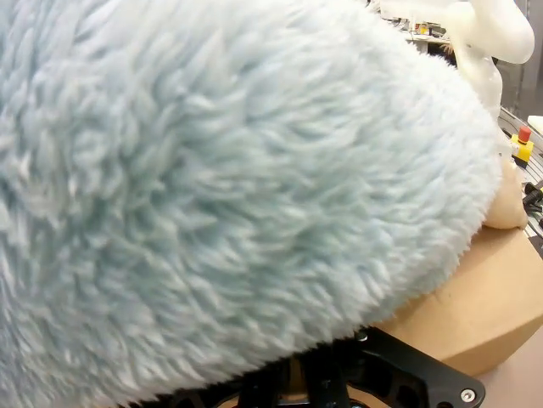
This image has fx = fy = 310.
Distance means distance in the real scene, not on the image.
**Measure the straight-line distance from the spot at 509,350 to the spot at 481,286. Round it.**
8 cm

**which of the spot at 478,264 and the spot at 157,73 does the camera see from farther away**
the spot at 478,264

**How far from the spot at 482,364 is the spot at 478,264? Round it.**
8 cm

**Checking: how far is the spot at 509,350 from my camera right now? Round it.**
16 cm

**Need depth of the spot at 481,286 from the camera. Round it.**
16 cm

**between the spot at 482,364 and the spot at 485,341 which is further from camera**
the spot at 482,364

